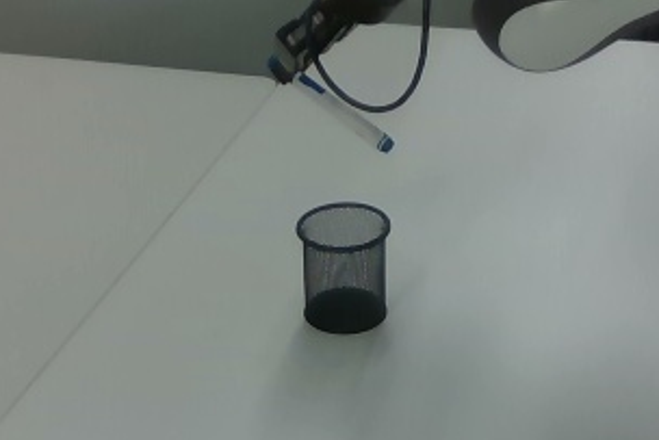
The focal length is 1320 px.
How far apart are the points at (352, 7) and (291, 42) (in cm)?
6.0
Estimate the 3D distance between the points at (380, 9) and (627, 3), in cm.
22.7
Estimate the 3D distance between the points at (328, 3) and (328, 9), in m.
0.006
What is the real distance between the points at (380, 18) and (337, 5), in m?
0.039
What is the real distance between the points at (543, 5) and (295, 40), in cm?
24.7
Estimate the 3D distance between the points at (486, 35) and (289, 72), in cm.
26.7
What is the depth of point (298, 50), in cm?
111.1
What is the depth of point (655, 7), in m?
0.928
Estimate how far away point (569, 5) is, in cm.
92.8
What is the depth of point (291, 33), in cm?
111.1
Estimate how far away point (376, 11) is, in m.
1.086
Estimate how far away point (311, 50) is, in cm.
116.0
